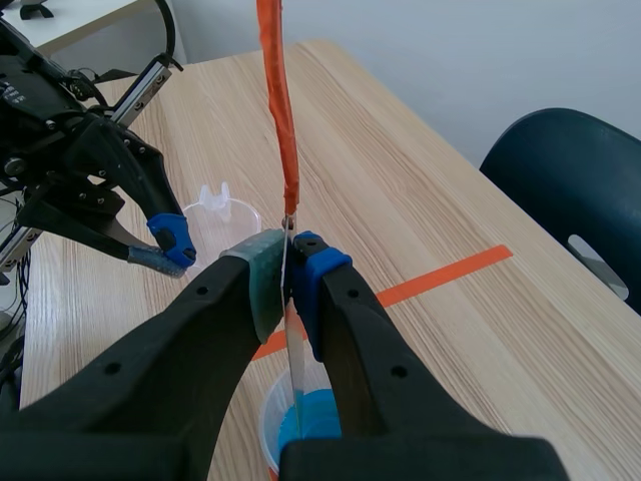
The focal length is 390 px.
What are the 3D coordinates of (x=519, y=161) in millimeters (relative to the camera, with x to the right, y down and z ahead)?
(290, -115, 587)

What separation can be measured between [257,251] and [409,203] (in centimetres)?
44.2

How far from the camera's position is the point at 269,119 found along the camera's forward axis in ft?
2.192

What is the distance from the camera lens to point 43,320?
0.424 meters

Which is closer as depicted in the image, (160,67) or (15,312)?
(160,67)

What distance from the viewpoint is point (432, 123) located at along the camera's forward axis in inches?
45.40

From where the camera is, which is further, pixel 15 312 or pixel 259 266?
pixel 15 312

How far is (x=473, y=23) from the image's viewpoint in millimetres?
918

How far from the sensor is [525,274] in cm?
44.6

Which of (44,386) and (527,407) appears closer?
(527,407)

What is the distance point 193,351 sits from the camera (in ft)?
0.256

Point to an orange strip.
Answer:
[278, 100]

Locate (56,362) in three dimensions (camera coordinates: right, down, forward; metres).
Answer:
(-0.274, 0.126, 0.392)

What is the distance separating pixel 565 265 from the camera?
17.76 inches

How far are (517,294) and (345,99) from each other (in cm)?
45.0

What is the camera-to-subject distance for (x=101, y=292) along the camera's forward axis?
44.7cm

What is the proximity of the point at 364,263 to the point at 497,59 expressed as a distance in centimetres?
76.2

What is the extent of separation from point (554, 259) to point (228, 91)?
0.609 metres
